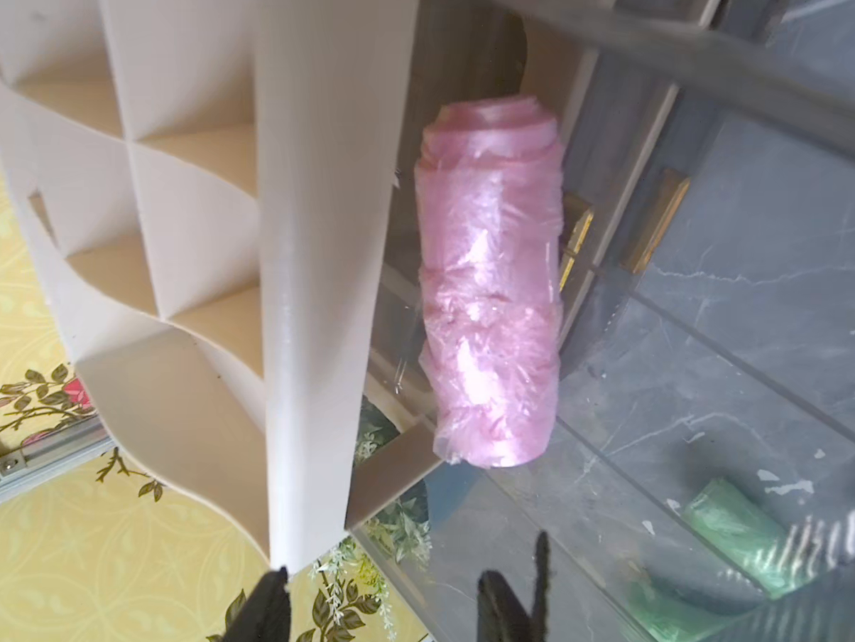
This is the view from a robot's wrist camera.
Q1. Robot, how far are your fingertips from the crinkled pink roll seen at x=489, y=279 in centimetres? Format: JSON
A1. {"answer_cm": 7.9}

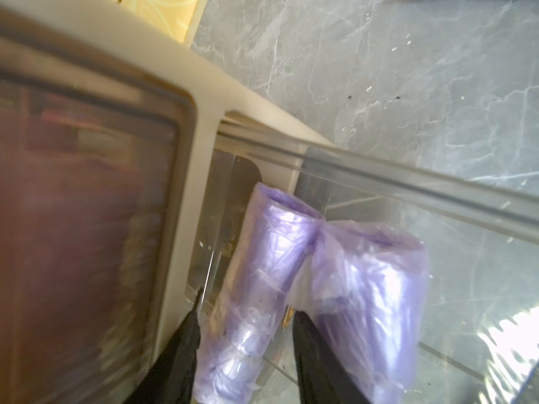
Q2. Robot, how far are your fingertips from the open drawer seen at x=442, y=196 in centimetres? Format: JSON
A2. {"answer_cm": 16.0}

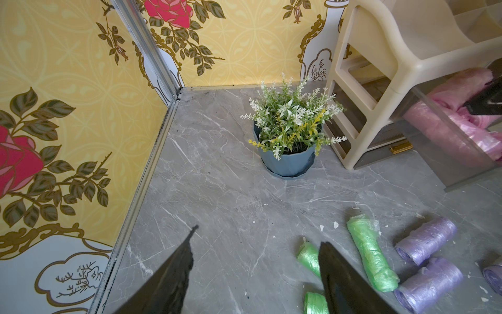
Q3. Robot, how far are your fingertips from the green rolls seen at x=371, y=253 in centimetres? Format: JSON
A3. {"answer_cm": 31.0}

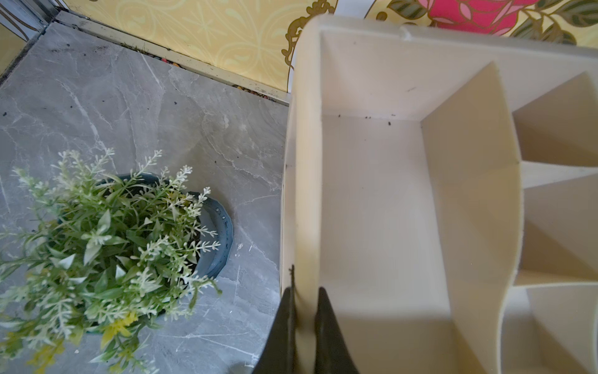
Q4. Robot, how far are your fingertips from the potted plant seen at x=106, y=239 in centimetres? Format: JSON
A4. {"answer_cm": 13.1}

